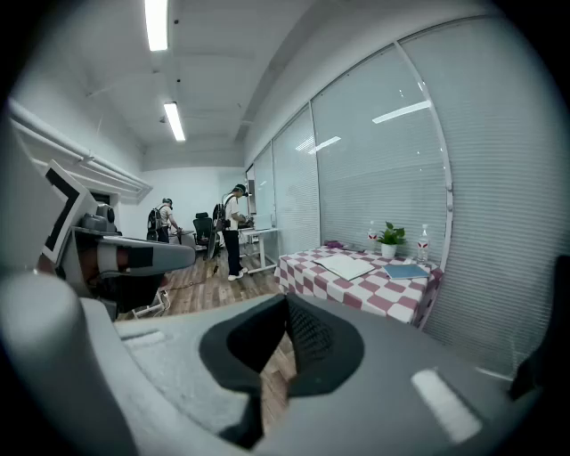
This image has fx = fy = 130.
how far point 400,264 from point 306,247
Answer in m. 1.114 meters.
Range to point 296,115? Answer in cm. 150.2 centimeters.
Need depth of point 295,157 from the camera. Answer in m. 1.667 meters.
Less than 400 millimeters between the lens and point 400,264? Nope.
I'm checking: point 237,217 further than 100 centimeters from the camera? Yep.
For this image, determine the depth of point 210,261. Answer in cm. 297.7 centimeters.
